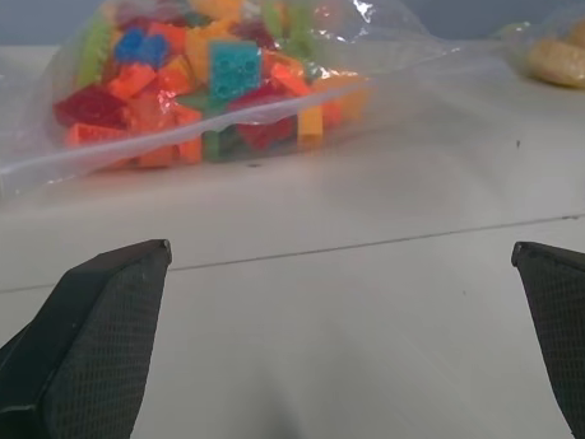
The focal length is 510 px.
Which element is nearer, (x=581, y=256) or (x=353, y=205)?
(x=581, y=256)

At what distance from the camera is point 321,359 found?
0.18 metres

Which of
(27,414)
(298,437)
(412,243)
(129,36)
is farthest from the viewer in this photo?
(129,36)

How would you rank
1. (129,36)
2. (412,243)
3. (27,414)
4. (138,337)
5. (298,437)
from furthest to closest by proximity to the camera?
1. (129,36)
2. (412,243)
3. (298,437)
4. (138,337)
5. (27,414)

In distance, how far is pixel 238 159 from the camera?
0.31 metres

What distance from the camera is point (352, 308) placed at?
0.666 ft

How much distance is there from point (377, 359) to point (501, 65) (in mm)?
441

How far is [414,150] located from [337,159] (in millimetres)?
57

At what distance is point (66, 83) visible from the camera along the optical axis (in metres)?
0.31

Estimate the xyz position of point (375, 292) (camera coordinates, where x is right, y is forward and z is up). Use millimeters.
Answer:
(35, 213, -31)

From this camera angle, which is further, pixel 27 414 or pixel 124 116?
pixel 124 116

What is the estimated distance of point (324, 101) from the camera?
29.0 centimetres

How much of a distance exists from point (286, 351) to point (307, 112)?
6.39 inches

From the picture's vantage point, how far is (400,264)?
0.23 meters

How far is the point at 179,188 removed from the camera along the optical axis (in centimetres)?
27.9

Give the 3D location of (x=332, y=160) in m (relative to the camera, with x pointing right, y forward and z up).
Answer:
(0.025, 0.317, 0.037)

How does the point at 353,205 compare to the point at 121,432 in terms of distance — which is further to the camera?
the point at 353,205

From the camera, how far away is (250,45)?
0.31 metres

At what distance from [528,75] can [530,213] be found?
0.29 meters

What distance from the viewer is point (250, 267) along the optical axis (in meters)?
0.22

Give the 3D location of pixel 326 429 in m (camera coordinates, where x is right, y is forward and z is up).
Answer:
(0.011, 0.154, -0.064)

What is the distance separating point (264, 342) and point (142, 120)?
15.9 centimetres

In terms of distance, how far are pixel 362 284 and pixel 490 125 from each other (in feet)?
0.75
